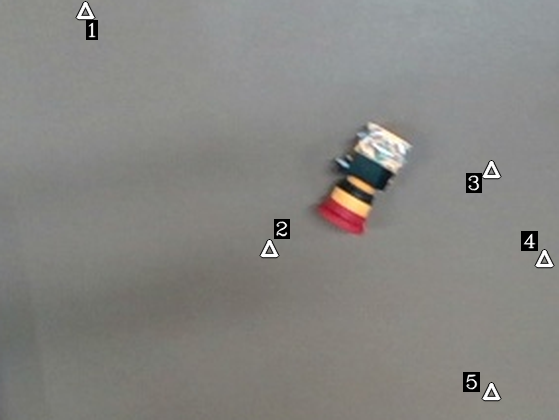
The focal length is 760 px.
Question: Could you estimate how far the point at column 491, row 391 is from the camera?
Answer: 0.588 m

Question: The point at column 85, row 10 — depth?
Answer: 0.542 m

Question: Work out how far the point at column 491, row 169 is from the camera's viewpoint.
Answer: 0.552 m

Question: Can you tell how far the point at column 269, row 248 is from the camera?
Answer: 0.572 m

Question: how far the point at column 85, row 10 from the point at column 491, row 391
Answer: 0.417 m

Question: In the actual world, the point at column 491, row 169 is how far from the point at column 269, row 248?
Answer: 0.174 m

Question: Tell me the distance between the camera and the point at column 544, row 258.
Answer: 0.564 m

